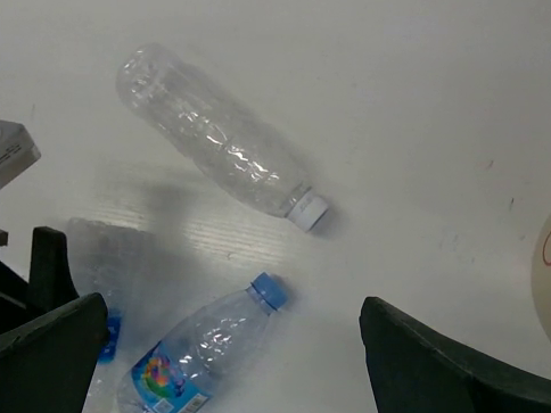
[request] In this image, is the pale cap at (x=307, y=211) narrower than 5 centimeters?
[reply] yes
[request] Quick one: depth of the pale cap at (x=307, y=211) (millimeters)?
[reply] 350 millimeters
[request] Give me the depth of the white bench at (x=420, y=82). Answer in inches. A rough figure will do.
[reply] 15 inches
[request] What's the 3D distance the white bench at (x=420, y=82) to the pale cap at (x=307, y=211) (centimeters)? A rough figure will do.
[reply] 16 centimeters
